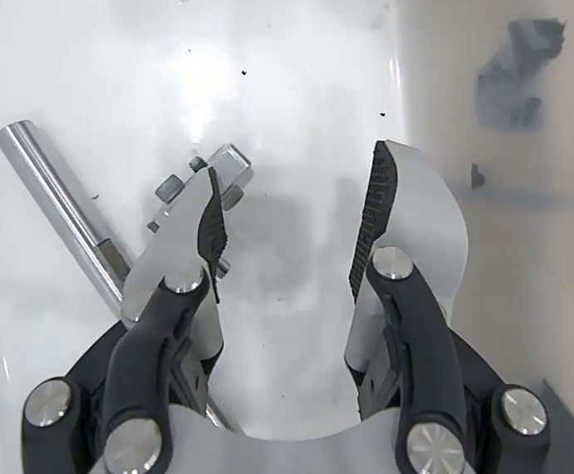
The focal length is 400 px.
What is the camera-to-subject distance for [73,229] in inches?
5.79

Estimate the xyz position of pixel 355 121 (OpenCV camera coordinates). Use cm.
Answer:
(2.5, -4.5, 15.6)

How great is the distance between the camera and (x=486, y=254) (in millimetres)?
129

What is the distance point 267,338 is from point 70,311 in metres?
0.07

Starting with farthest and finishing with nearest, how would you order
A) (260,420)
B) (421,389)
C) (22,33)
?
1. (260,420)
2. (22,33)
3. (421,389)

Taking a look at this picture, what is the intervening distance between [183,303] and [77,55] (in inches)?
4.48

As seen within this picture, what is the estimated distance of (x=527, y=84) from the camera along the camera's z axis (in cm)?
9.5

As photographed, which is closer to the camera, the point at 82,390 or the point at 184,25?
the point at 82,390

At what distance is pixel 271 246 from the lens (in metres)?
0.16

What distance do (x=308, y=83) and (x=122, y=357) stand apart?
0.380ft

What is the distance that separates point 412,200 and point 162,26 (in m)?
0.12

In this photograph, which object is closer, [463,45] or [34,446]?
[34,446]

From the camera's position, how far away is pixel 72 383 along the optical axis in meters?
0.08

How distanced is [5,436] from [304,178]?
5.97 inches

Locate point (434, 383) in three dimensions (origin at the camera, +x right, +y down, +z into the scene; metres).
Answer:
(0.023, 0.024, 0.067)

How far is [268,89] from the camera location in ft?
0.49

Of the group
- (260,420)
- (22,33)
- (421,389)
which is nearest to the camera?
(421,389)

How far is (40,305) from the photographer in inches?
6.31

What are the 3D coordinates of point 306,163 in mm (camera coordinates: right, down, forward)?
(6, -28, 158)

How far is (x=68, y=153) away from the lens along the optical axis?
150mm

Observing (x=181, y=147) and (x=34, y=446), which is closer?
(x=34, y=446)

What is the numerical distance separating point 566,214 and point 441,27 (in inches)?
3.03

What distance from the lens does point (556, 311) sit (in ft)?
0.33
